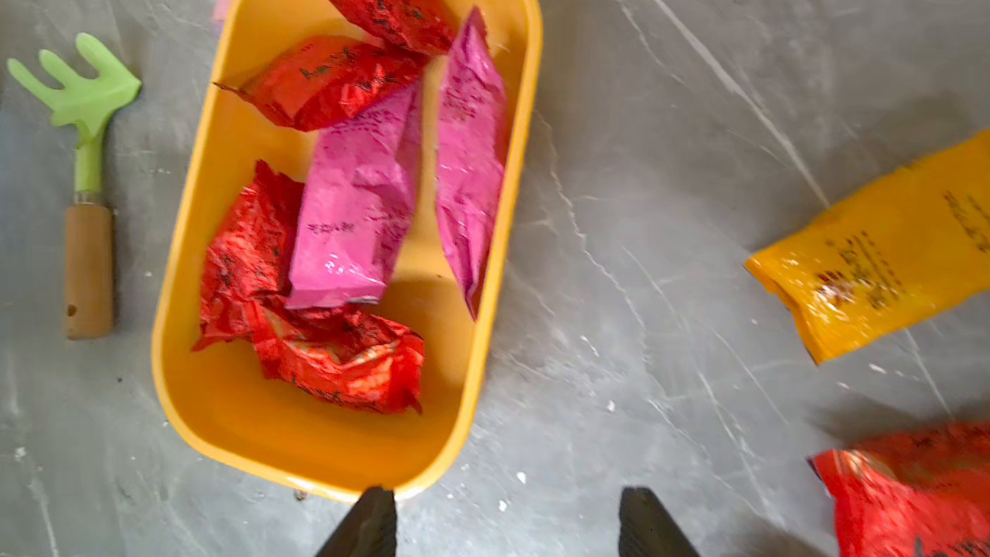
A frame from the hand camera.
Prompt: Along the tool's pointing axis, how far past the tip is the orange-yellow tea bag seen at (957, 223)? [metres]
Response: 0.119

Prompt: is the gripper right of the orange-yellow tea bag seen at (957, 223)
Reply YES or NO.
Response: NO

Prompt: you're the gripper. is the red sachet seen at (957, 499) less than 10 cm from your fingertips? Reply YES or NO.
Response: NO

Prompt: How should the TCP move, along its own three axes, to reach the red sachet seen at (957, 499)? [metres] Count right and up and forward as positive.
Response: [0.186, -0.086, 0.068]

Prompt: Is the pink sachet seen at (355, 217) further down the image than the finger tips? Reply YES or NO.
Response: NO

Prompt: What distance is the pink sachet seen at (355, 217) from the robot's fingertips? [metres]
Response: 0.172

